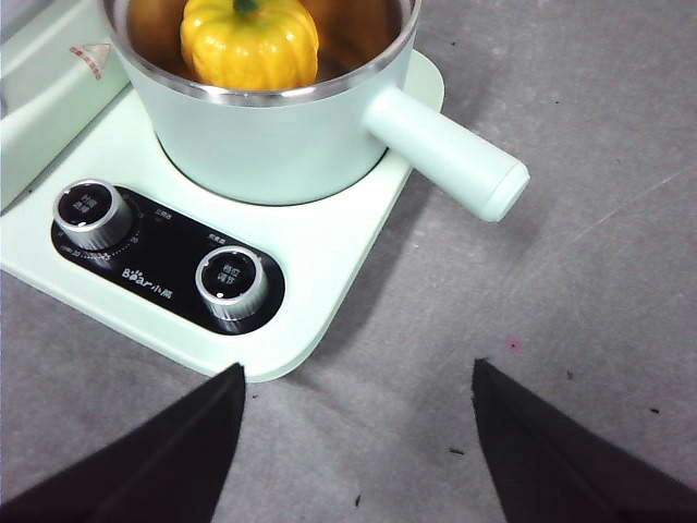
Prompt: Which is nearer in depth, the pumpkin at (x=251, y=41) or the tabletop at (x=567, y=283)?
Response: The pumpkin

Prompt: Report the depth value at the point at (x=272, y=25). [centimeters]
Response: 28.0 centimeters

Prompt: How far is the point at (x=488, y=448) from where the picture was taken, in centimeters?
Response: 10.9 centimeters

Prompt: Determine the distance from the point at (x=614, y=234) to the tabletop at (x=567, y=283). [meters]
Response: 0.057 meters

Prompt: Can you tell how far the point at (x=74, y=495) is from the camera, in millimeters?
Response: 70 millimeters

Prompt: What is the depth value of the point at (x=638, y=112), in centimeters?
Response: 40.9 centimeters

